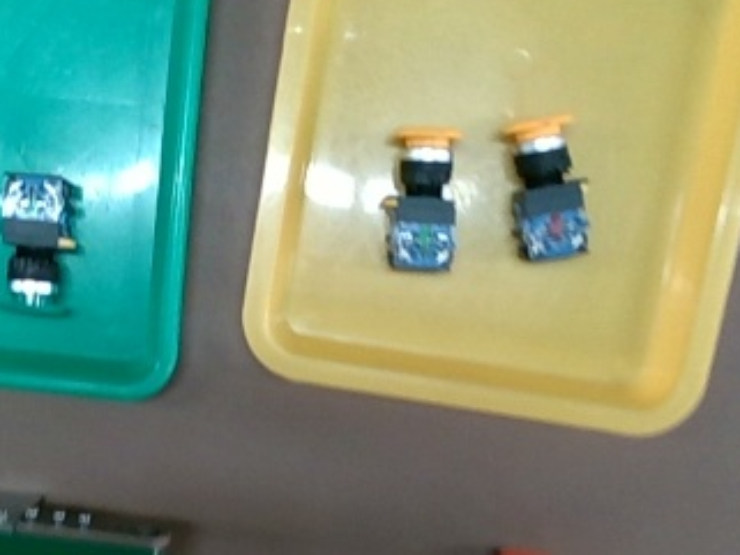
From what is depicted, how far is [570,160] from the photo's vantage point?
0.51 metres

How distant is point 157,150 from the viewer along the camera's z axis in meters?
0.52

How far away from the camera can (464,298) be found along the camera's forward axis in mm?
538

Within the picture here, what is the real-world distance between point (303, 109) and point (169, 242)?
106mm

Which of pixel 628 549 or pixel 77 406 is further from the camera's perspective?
pixel 628 549

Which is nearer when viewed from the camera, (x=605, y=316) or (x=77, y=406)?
(x=77, y=406)

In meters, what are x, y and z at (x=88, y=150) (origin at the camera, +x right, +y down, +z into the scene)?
(-0.163, -0.074, 0.512)

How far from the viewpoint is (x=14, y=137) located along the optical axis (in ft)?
1.67

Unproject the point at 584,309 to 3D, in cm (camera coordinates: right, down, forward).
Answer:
(12.4, 2.0, 54.4)

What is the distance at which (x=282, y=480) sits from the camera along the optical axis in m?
0.53

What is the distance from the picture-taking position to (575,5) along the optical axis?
53.8cm

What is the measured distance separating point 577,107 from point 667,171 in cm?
6.4

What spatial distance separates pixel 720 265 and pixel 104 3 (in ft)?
1.24

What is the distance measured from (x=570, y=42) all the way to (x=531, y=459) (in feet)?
0.79

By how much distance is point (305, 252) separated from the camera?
526mm

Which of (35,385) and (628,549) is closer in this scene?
(35,385)

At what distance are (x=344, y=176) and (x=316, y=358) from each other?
0.350 feet

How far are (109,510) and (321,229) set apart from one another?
211 mm

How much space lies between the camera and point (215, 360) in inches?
20.50

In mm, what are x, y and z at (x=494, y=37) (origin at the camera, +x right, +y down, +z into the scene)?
(68, -134, 534)

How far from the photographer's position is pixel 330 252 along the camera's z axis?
20.79 inches
